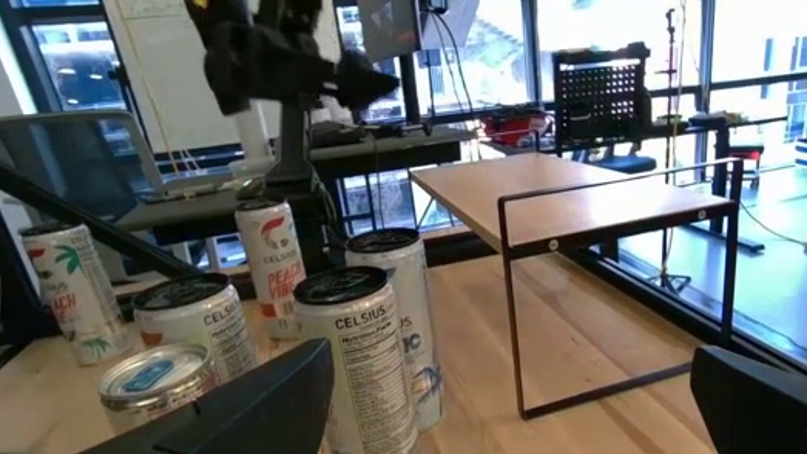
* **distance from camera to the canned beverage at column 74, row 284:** 52 cm
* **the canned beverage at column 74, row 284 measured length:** 16 cm
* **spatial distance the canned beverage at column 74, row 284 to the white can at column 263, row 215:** 21 cm
